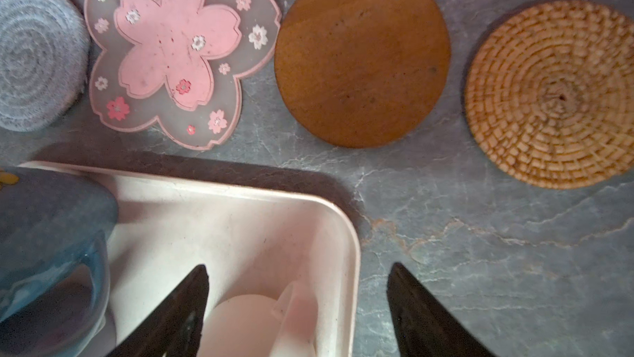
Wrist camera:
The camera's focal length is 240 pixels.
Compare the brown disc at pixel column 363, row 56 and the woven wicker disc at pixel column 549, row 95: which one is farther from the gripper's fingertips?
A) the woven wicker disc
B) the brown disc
A)
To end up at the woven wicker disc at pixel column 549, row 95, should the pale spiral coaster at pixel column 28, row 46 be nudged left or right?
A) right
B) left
A)
